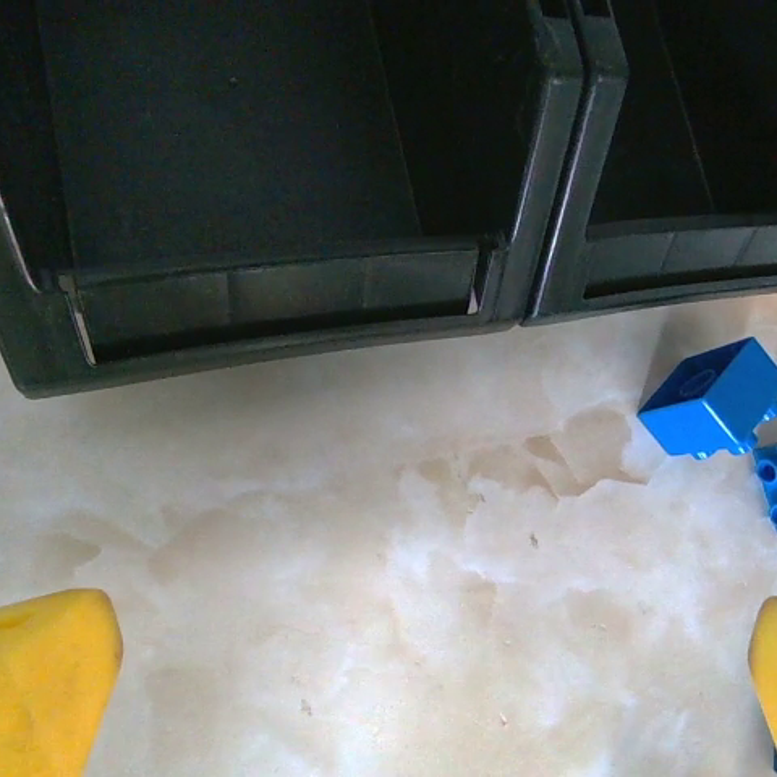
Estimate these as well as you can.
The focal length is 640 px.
Lining the jaws up with the end black bin @ (743, 133) requires a translation of 10.9 centimeters right and 5.7 centimeters up.
Along the gripper's pointing direction, the end black bin @ (743, 133) lies ahead of the fingertips by 17.3 centimeters.
The blue brick @ (722, 392) lies ahead of the gripper tips, along the gripper axis, by 10.2 centimeters.
